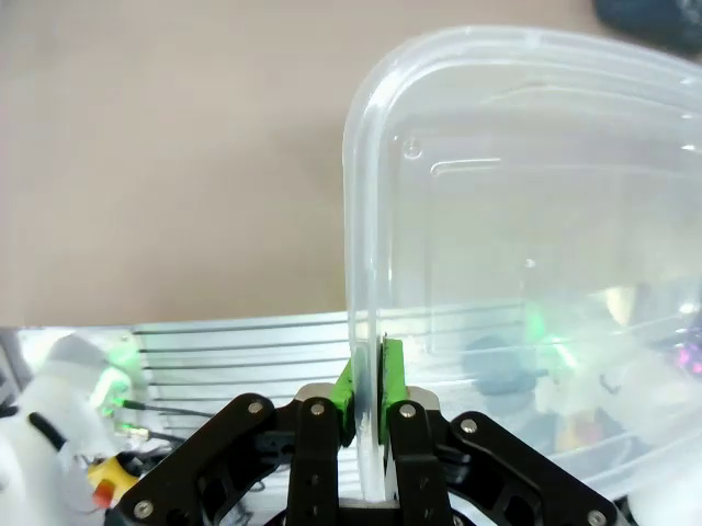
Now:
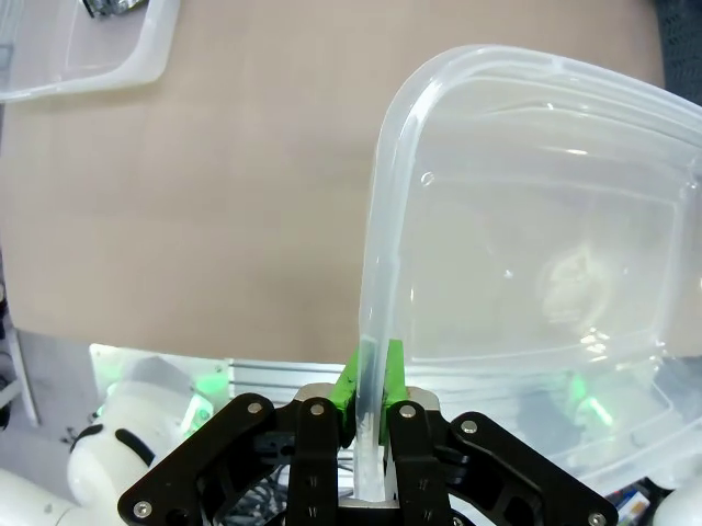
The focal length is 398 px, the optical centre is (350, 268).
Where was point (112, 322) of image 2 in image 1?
[1, 306]
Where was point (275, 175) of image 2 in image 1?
[95, 125]
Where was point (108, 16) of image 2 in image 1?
out of view
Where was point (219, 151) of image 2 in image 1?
[47, 116]
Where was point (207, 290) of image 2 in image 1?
[62, 258]
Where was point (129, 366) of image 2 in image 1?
[49, 346]
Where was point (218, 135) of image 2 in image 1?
[44, 100]
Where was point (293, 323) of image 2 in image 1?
[143, 279]
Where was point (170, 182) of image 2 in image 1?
[14, 158]
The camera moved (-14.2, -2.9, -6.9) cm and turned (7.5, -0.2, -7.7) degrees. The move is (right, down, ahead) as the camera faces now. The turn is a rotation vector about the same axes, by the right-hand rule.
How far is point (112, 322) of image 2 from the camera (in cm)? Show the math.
In image 1: (1, 306)
Lens distortion: too large to triangulate
Depth by eye ≈ 40.4 cm
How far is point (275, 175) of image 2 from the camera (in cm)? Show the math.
In image 1: (95, 125)
Lens distortion: too large to triangulate
Depth by eye ≈ 38.3 cm
